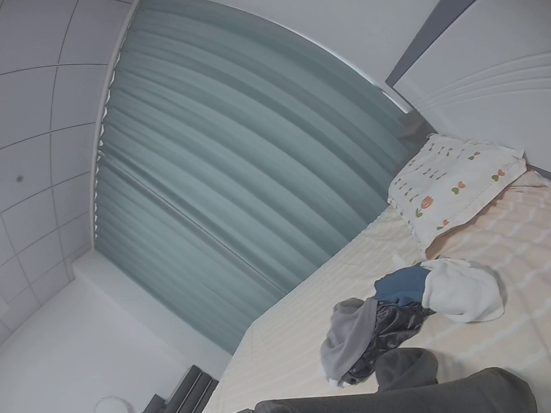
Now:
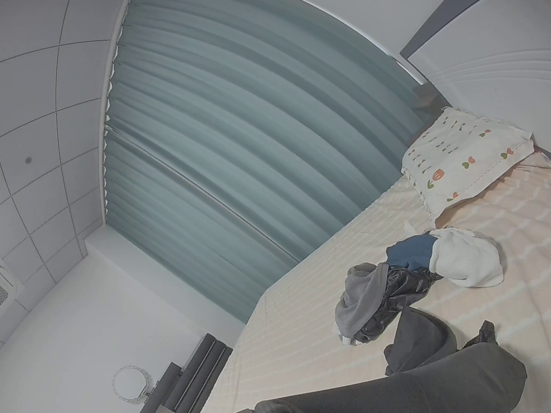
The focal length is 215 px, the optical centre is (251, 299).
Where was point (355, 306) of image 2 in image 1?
[342, 346]
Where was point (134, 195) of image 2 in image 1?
[123, 222]
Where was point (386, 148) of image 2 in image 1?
[372, 179]
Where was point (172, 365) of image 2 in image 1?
[156, 397]
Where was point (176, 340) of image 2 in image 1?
[161, 371]
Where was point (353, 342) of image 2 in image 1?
[341, 384]
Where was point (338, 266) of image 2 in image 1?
[325, 300]
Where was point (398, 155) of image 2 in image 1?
[384, 186]
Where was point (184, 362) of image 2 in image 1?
[169, 394]
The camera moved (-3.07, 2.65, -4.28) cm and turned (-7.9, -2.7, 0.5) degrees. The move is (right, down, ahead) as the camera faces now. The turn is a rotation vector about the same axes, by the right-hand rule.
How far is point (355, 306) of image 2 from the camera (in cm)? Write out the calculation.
Same point in image 1: (342, 346)
Lens distortion: too large to triangulate
Estimated depth ~ 55.6 cm
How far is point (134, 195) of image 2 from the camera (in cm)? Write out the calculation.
Same point in image 1: (123, 222)
Lens distortion: too large to triangulate
Estimated depth ~ 229.1 cm
